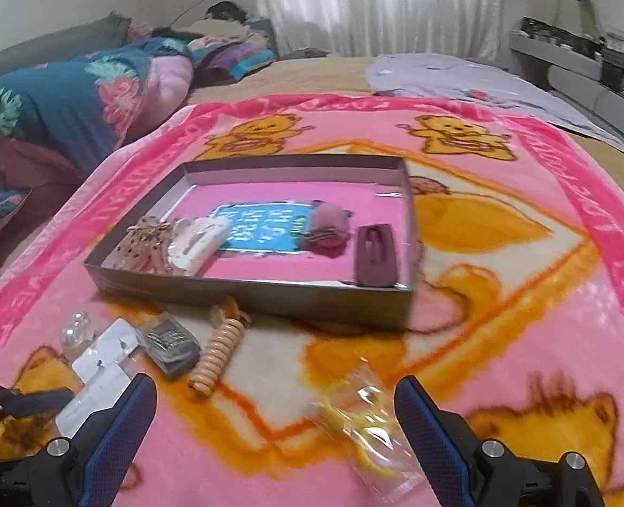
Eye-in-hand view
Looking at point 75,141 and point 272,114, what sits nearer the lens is point 75,141.
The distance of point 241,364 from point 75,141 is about fifty-five centimetres.
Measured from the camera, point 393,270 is twenty-four centimetres away.
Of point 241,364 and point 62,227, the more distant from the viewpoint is point 62,227.
